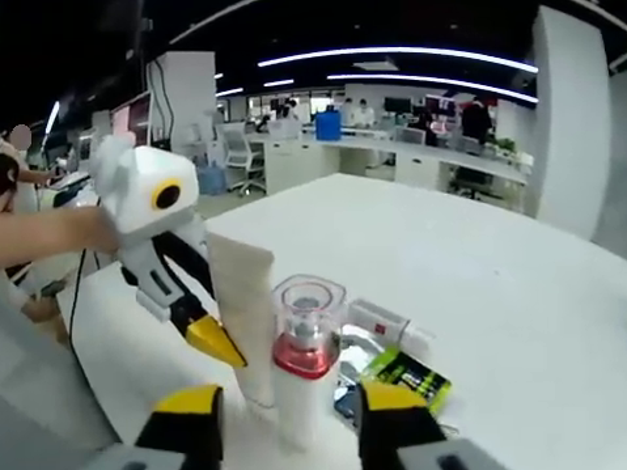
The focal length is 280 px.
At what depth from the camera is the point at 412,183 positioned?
223.4cm

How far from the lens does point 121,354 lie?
27.7 cm

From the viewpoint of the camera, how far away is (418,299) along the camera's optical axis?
403 millimetres

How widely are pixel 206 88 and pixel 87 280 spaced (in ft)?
15.462

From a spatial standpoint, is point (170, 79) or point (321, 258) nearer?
point (321, 258)

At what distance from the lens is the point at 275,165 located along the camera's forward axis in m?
2.996

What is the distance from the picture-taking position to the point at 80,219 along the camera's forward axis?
0.186 m

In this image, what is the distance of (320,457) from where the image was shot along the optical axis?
0.184 m

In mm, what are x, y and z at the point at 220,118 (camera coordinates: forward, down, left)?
(3654, -1756, 1328)

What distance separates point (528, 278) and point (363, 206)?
506 millimetres

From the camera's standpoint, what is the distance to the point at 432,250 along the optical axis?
55.3 centimetres

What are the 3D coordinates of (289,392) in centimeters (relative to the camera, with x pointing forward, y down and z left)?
(15.7, 10.1, 1.4)

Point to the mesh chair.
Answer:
(18,396)

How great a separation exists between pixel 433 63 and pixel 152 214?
5.998m

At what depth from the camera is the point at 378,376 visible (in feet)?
0.874

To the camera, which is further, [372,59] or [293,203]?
[372,59]

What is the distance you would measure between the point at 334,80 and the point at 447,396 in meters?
6.145

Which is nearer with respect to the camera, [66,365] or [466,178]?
[66,365]
